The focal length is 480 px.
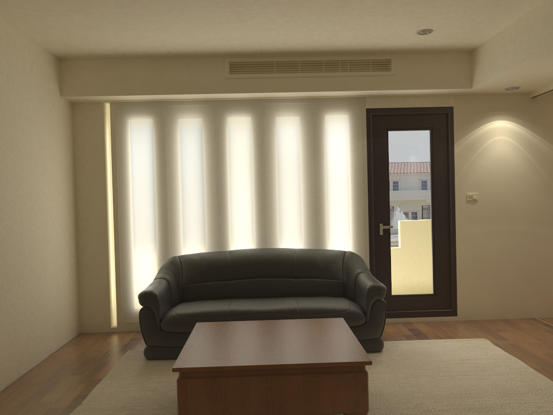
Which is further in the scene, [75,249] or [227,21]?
[75,249]

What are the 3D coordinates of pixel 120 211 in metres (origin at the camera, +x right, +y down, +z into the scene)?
(-1.75, 0.04, 5.39)

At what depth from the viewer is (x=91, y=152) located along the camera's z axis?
5390 mm

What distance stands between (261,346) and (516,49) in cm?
341

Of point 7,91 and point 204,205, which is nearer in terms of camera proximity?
point 7,91

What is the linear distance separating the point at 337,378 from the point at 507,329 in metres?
3.08

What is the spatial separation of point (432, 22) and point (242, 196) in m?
2.61

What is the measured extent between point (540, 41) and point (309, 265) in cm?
290

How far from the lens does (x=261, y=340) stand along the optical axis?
3.35 m

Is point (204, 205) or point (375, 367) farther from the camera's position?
point (204, 205)

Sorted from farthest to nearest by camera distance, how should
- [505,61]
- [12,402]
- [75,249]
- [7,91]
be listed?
[75,249] > [505,61] > [7,91] > [12,402]

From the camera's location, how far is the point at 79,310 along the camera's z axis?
542 centimetres

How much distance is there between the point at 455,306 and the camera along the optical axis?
18.2 ft

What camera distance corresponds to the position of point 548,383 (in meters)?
3.65

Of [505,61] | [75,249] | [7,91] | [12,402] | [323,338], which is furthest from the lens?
[75,249]

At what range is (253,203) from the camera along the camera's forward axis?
5.43 metres

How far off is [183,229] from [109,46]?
2.05 m

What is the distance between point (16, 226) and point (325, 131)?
128 inches

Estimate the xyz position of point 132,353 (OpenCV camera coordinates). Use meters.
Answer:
(-1.40, 1.41, 4.65)

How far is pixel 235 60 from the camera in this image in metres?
5.11

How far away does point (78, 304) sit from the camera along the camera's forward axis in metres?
5.41

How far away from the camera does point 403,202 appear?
5555 millimetres

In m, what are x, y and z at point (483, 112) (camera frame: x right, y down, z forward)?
(2.38, -1.10, 5.51)
